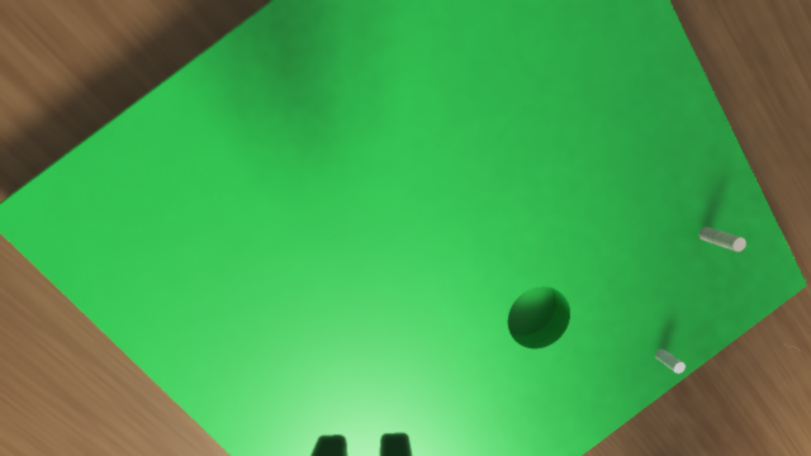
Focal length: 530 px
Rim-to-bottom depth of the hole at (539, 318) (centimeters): 1.1
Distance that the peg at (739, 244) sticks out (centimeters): 1.5
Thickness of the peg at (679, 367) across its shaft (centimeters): 0.4
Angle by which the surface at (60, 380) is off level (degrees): 0
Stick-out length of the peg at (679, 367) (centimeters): 1.0
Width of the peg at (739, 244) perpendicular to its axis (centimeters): 0.5
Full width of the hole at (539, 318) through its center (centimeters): 2.3
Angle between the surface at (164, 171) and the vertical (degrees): 90
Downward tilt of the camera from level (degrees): 73
